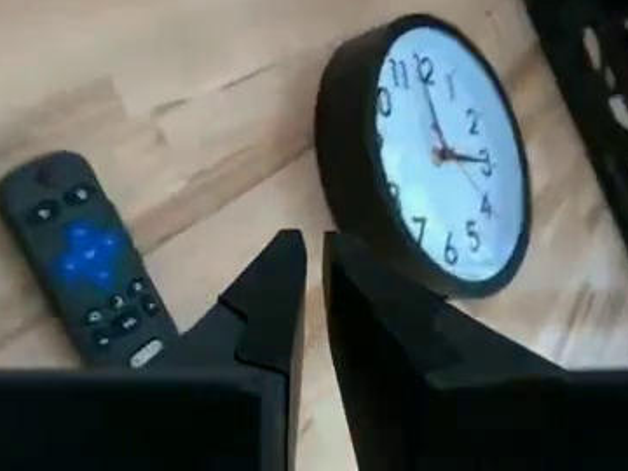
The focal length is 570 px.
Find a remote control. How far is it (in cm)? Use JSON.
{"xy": [61, 218], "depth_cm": 25.3}
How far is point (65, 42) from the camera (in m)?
0.310
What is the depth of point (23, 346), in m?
0.249
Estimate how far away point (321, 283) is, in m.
0.096
